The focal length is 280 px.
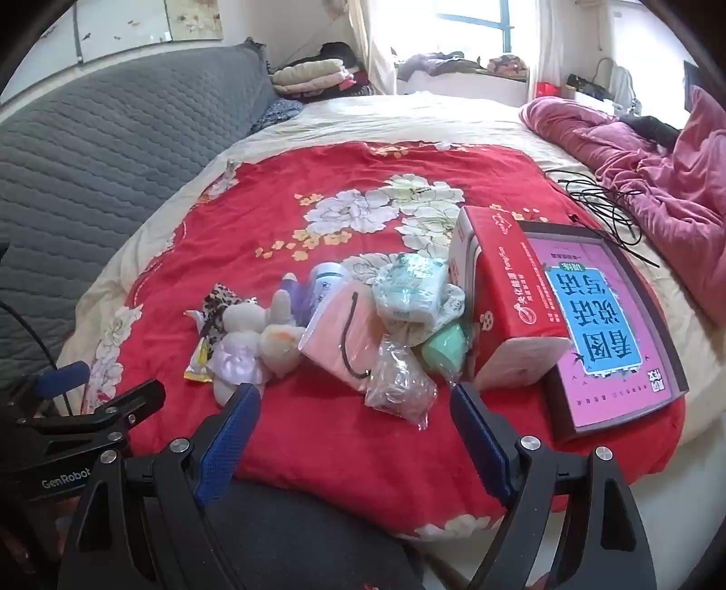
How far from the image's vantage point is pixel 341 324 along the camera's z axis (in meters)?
0.244

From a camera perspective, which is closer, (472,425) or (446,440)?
(472,425)

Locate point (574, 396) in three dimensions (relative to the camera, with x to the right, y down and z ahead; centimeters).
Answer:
(21.9, 8.7, 21.0)

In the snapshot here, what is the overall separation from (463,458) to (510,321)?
0.382 feet

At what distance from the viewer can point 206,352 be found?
0.270 meters

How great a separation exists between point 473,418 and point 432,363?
15.2 centimetres

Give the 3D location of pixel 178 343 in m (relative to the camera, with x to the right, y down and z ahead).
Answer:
(-0.230, 0.042, 0.307)

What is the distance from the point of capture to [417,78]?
2001 mm

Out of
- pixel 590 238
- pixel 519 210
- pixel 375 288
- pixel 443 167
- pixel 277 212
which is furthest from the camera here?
pixel 443 167

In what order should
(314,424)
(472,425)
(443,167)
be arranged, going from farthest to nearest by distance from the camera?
(443,167) > (314,424) > (472,425)

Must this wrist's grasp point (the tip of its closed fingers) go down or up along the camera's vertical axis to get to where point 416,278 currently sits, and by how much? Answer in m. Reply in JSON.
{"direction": "up", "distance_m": 0.065}

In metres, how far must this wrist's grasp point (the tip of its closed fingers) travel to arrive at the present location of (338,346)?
0.107

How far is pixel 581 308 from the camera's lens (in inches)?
10.78

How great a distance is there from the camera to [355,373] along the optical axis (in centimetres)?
23.7

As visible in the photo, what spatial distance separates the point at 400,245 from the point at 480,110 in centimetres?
126.5

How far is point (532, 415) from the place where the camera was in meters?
0.211

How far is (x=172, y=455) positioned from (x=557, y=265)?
44.6cm

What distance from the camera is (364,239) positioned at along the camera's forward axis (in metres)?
0.396

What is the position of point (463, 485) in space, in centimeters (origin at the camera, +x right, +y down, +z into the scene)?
(8.7, 14.3, 18.5)

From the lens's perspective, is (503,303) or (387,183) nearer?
(503,303)

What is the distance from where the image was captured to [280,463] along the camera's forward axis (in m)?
0.200

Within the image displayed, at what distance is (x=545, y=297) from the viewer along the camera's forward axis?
0.200m

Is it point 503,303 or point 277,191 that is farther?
point 277,191

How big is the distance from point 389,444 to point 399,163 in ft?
1.888

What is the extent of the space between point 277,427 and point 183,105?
115.9cm

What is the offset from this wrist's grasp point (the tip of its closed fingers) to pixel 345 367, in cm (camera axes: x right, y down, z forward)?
(-1.1, 1.2, 10.4)

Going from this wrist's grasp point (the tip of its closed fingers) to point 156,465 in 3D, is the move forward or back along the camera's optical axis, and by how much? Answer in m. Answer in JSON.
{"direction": "back", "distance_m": 0.072}
